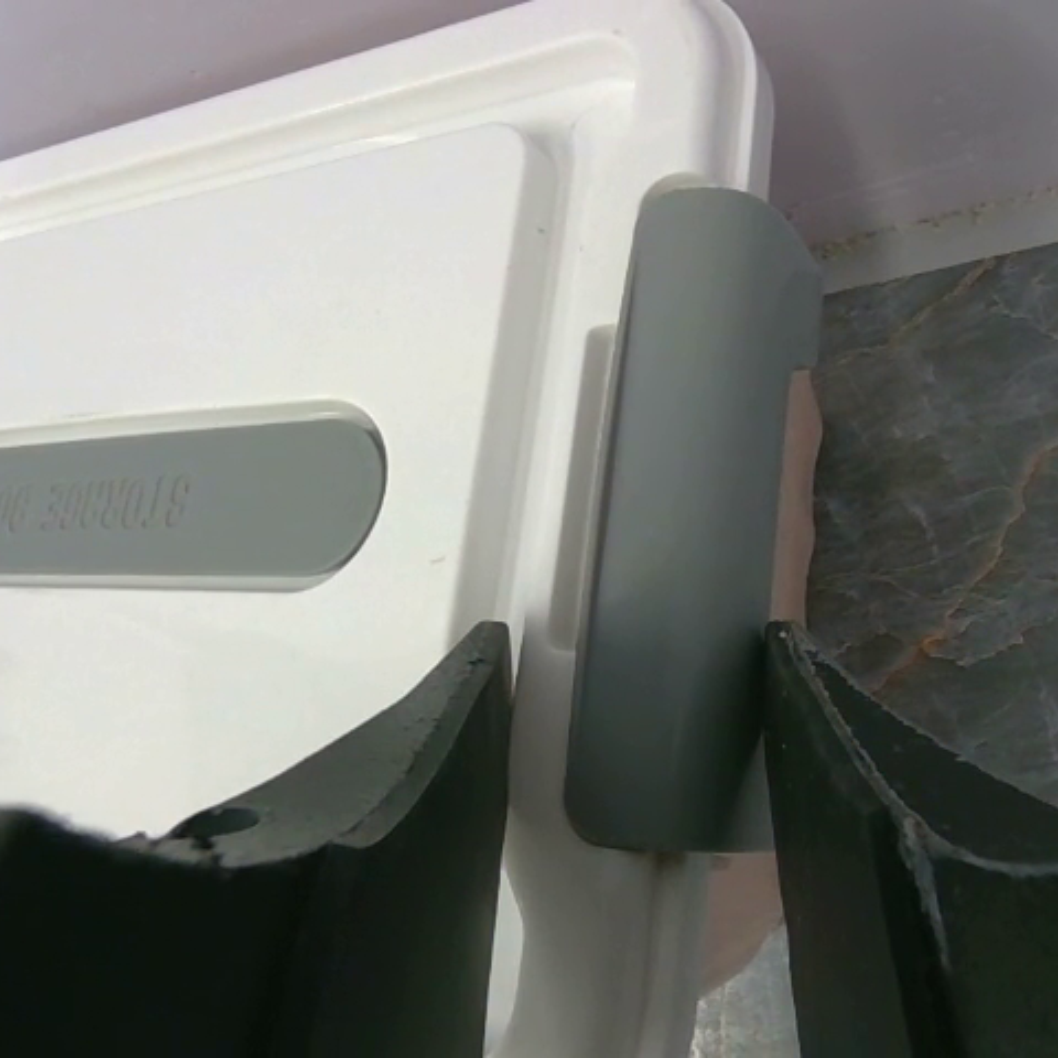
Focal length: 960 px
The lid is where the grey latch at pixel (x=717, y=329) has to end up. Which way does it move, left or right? Left.
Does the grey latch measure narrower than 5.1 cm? Yep.
